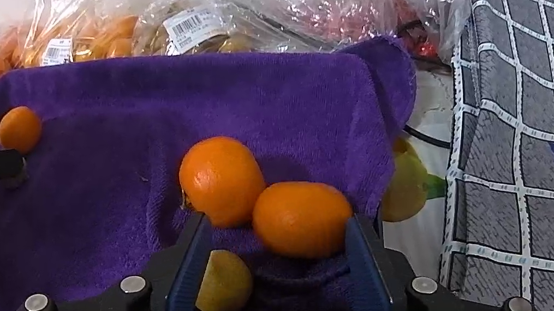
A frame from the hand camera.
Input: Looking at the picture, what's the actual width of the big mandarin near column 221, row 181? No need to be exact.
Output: 0.03 m
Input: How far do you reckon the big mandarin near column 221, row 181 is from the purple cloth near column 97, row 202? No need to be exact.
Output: 0.09 m
